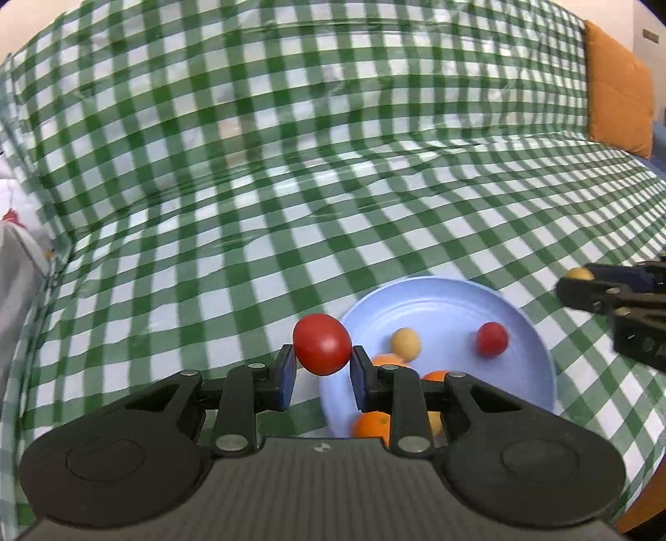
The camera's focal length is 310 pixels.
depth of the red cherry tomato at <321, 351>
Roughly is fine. approx. 15 centimeters
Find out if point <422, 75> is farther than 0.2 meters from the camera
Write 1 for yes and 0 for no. 1
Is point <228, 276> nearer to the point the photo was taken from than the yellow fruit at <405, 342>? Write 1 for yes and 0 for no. 0
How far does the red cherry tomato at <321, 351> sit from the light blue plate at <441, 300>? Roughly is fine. approx. 19 centimeters
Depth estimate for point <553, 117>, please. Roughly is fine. approx. 60 centimeters
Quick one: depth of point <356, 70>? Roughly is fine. approx. 45 centimeters
